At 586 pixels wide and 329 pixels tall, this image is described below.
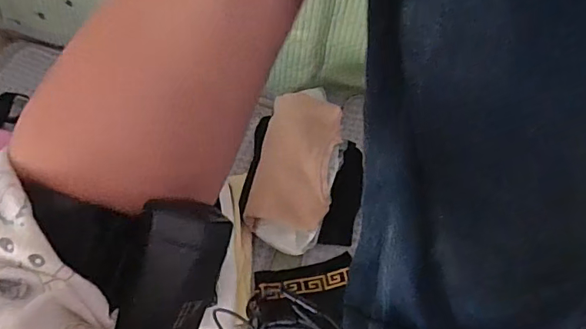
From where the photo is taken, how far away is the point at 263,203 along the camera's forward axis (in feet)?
3.224

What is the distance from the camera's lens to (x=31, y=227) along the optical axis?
0.584ft

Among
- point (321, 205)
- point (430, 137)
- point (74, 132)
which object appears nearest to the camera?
point (74, 132)

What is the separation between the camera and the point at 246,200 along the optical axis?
3.285 ft

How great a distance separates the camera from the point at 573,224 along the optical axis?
331 mm

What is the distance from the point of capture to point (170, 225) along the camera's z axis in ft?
0.625

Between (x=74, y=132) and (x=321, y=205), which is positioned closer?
(x=74, y=132)

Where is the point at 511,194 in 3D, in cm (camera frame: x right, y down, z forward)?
(17.3, 2.4, 38.2)

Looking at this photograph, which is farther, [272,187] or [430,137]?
[272,187]

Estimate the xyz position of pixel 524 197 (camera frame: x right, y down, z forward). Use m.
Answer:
(0.178, 0.025, 0.370)

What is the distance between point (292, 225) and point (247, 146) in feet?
0.867

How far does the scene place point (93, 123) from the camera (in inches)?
7.54

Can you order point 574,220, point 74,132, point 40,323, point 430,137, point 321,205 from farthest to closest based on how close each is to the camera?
point 321,205 > point 430,137 > point 574,220 > point 74,132 > point 40,323

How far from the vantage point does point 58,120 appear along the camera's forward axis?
0.636ft

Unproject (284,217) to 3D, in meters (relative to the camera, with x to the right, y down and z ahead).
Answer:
(-0.018, 0.108, 0.982)

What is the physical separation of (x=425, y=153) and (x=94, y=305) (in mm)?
337

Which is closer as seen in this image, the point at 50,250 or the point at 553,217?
the point at 50,250

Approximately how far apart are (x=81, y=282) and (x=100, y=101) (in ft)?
0.230

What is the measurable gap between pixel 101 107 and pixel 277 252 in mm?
863

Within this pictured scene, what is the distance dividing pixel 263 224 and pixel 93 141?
80.9 centimetres

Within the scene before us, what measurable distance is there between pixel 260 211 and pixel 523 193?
669 mm

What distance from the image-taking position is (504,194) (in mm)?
388

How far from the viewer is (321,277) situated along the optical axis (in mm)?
983
